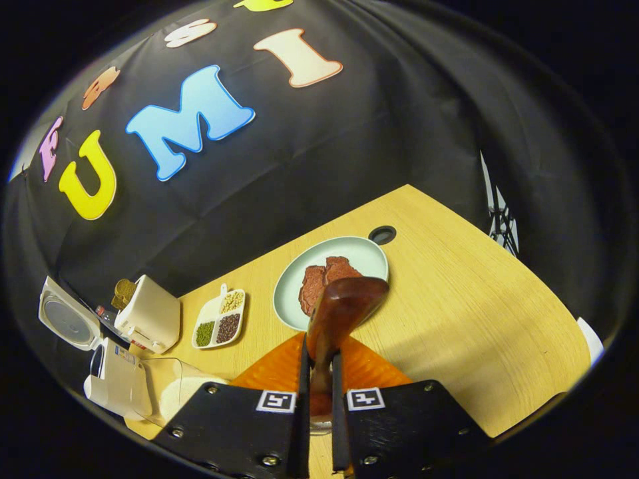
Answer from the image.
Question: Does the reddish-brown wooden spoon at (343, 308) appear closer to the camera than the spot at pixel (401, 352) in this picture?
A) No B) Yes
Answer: B)

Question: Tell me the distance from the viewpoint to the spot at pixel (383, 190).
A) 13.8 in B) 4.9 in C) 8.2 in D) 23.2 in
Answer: D)

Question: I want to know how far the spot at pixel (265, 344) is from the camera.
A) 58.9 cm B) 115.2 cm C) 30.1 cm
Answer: C)

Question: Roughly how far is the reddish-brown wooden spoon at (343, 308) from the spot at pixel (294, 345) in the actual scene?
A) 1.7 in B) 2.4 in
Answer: B)

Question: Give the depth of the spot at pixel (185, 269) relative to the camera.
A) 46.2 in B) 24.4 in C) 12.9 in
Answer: B)

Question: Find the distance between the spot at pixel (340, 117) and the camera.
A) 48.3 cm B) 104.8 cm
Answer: A)

